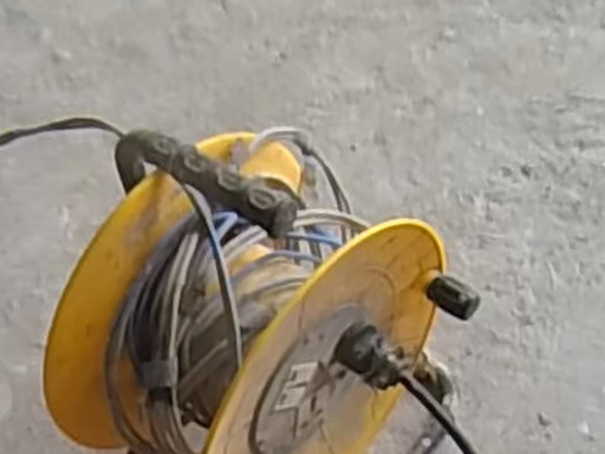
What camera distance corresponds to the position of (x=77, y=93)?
124.8cm

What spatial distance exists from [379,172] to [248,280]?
42.3cm

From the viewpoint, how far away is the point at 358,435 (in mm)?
786

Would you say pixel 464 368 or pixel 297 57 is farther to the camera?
pixel 297 57

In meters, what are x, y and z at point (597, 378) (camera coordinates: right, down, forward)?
(0.270, 0.139, 0.840)

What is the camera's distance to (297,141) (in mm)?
787

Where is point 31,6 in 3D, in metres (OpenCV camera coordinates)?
(-0.390, -0.317, 1.417)

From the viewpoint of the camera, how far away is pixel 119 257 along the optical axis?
646mm

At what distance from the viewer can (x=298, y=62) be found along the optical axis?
1233 millimetres

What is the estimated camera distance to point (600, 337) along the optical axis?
869 mm

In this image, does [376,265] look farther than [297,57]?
No

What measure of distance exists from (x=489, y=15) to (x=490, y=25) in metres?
0.023

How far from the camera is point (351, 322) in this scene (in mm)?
690

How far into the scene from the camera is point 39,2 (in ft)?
4.672

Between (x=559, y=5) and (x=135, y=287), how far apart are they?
2.637 feet

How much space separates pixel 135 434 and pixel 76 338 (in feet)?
0.266

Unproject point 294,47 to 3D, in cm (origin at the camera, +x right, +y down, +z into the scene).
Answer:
(-0.9, -23.3, 125.6)

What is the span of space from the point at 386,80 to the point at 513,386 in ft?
1.546

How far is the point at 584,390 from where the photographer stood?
83.4 centimetres

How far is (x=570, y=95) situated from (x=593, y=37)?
0.111m

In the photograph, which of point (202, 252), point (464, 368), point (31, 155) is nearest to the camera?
point (202, 252)

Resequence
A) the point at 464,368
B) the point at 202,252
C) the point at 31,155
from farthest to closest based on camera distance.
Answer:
1. the point at 31,155
2. the point at 464,368
3. the point at 202,252

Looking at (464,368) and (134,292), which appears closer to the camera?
(134,292)
